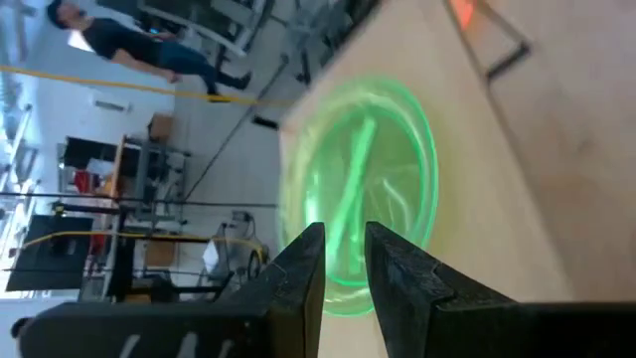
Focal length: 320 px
distant one of the surface at x=96, y=114, the neon green plate @ x=363, y=189: the surface at x=96, y=114
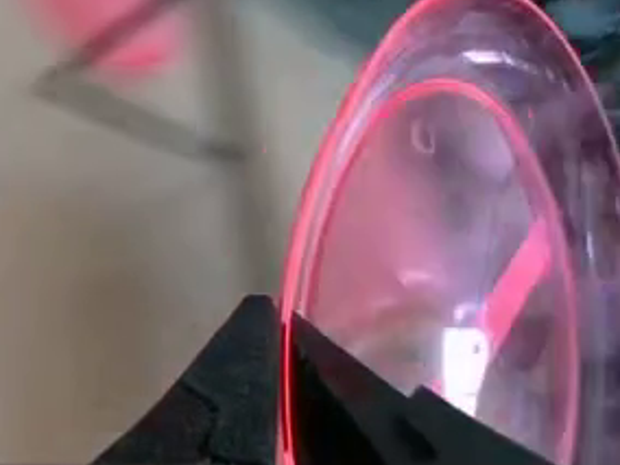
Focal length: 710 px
distant one of the surface at x=210, y=365, the surface at x=75, y=278: the surface at x=75, y=278
